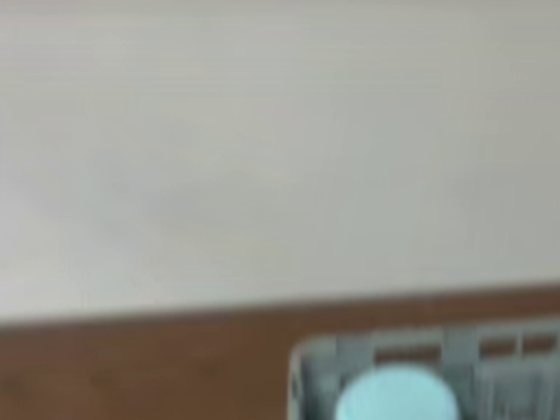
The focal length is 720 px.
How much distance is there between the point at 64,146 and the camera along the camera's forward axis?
2.546 feet

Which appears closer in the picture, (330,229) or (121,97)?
(121,97)

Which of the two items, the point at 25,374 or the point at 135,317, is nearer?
the point at 25,374

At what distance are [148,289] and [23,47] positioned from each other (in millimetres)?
288

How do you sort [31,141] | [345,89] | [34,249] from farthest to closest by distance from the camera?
1. [34,249]
2. [31,141]
3. [345,89]

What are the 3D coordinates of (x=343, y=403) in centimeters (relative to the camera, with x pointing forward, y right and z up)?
(57.5, 5.3, -15.6)

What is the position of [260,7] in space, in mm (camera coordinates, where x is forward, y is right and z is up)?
(693, -15, 190)

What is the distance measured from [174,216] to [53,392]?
0.213 meters

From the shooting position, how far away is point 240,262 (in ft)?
2.741

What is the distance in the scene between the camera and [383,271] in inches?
32.81

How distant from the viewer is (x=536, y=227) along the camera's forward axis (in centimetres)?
79.1

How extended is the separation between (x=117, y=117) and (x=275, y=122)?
15.4 centimetres

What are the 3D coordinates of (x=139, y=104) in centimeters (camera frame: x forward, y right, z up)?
(74.9, -13.2, 10.3)

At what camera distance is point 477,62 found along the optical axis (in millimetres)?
702

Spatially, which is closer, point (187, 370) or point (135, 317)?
point (187, 370)

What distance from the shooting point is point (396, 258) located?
2.696 feet

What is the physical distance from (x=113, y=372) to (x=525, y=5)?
1.853 ft

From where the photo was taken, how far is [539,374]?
63.2 centimetres

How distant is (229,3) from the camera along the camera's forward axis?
27.30 inches

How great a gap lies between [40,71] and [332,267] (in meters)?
0.357

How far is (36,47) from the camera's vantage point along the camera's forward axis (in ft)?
2.388

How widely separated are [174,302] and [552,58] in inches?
19.86

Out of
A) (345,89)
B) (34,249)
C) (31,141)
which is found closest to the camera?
(345,89)
